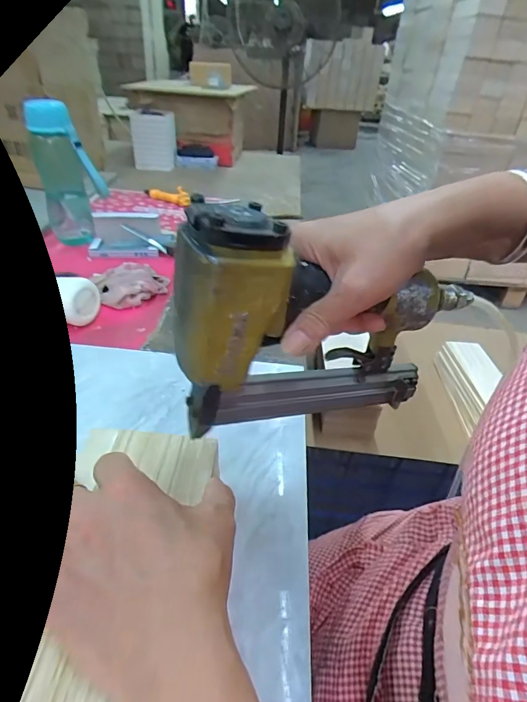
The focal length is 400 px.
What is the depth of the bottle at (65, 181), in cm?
71.1
